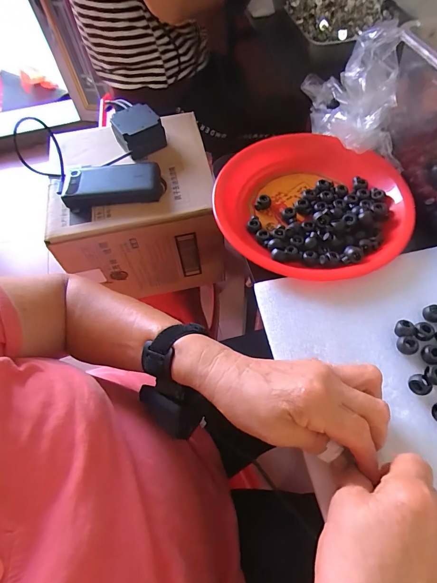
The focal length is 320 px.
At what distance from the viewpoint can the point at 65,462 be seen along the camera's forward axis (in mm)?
224

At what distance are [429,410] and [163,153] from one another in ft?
1.777

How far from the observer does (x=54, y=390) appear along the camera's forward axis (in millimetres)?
255

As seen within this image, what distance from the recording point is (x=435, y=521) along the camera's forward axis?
0.583ft

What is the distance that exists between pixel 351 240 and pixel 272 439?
239 millimetres

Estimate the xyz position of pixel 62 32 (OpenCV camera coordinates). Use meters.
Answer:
(-0.589, -0.977, 1.227)

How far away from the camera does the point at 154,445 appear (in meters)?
0.318

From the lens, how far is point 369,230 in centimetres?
37.2

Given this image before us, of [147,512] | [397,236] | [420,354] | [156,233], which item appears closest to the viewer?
[147,512]

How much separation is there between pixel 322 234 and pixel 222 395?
22.0cm

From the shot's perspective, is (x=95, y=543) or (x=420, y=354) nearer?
(x=95, y=543)

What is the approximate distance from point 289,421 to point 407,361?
14.9 centimetres

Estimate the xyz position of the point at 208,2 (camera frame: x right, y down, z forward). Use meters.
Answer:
(-0.021, -0.601, 0.677)

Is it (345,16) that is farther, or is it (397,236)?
(345,16)

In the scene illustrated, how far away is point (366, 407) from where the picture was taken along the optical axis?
0.242m

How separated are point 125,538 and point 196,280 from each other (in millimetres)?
504

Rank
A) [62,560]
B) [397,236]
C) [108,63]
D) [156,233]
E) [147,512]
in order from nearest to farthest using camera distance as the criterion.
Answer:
[62,560]
[147,512]
[397,236]
[156,233]
[108,63]

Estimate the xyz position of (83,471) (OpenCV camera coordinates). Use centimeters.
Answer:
(-9.5, 12.6, 22.7)

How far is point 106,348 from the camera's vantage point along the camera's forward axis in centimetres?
32.8

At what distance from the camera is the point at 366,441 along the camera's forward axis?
0.233 metres

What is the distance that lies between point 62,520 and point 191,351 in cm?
14.1

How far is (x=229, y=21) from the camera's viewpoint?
780 millimetres

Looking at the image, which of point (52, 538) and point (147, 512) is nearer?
point (52, 538)
